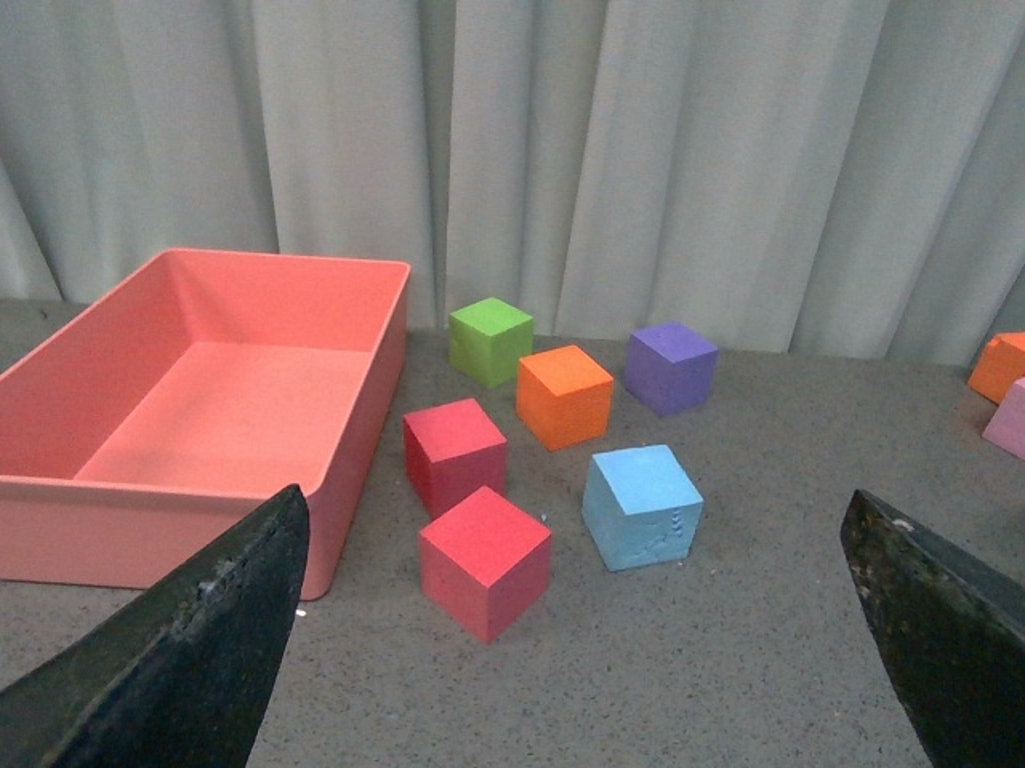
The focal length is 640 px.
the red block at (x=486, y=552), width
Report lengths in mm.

Approx. 79mm.

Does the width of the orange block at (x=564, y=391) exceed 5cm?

Yes.

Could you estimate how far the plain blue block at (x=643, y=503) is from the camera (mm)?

Approx. 421mm.

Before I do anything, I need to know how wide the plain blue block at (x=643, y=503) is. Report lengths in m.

Approx. 0.088m.

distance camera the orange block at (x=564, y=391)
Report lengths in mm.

Approx. 526mm.

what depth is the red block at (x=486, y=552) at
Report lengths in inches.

Approx. 14.9in.

